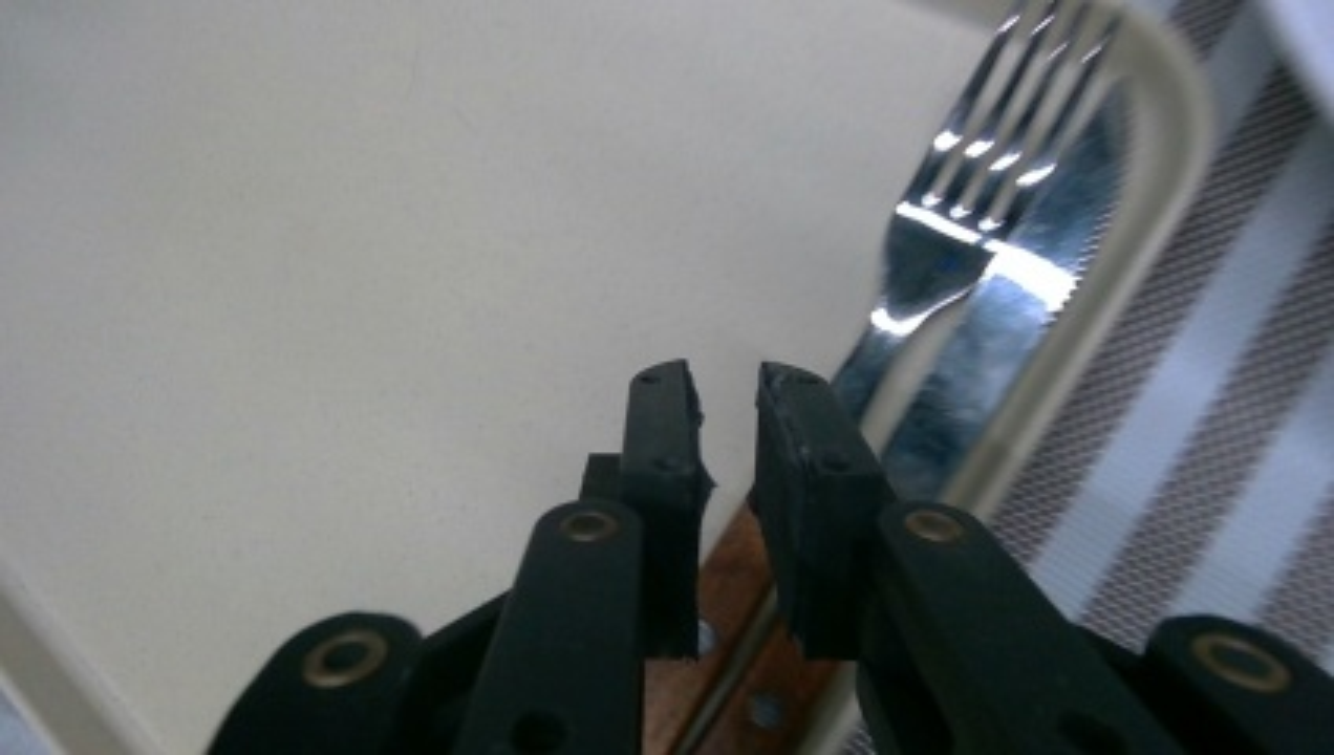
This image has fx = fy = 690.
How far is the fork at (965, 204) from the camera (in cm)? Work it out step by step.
Physical size ~ 2.2 cm
Opposite edges: (915, 175), (1008, 229)
Size in pixels = sqrt((1008 - 915)**2 + (229 - 175)**2) = 108 px
Distance = focal length * physical size / size in pixels = 690 * 2.2 / 108 = 14.1 cm
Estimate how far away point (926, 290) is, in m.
0.14
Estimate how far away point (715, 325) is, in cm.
15.2
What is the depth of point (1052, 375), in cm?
12.6
